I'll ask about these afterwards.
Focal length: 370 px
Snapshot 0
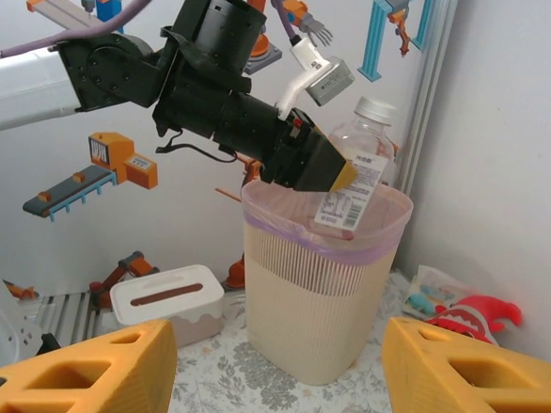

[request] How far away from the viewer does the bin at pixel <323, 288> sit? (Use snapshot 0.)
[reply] about 52.6 centimeters
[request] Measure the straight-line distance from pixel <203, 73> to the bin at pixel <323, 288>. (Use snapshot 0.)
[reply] about 33.6 centimeters
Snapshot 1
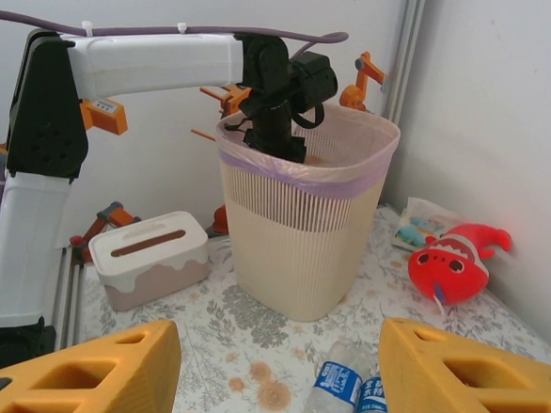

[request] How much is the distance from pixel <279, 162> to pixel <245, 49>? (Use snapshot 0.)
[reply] about 10.7 centimeters
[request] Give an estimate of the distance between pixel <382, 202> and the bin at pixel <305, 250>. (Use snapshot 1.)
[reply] about 58.0 centimeters
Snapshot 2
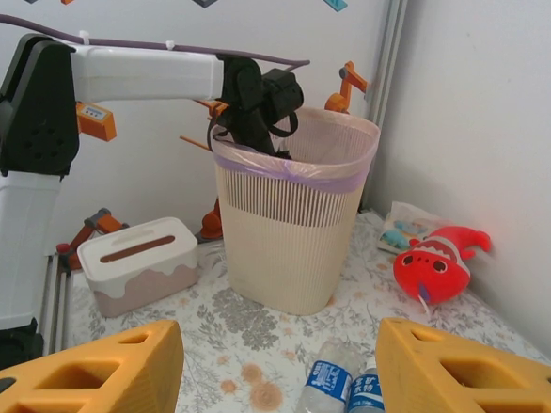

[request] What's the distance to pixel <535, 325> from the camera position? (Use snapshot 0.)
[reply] about 67.6 centimeters
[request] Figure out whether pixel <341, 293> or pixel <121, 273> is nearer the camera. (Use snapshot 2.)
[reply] pixel <121, 273>
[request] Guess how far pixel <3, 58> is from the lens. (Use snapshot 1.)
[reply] about 56.5 centimeters
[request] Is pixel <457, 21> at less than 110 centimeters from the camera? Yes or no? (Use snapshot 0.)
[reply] yes
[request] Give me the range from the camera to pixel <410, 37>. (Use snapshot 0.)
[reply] about 77.7 centimeters
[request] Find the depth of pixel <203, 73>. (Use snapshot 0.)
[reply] about 31.9 centimeters
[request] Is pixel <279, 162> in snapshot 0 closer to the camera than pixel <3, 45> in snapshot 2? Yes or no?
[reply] yes
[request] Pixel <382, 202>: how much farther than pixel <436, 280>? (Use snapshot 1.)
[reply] about 41.4 centimeters
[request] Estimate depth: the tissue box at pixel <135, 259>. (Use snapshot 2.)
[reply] about 62.6 centimeters
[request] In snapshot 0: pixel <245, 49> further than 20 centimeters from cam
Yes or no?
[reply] yes
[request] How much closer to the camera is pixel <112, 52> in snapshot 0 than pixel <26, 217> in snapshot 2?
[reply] 8.7 centimeters
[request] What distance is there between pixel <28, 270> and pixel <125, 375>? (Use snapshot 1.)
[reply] about 42.1 centimeters
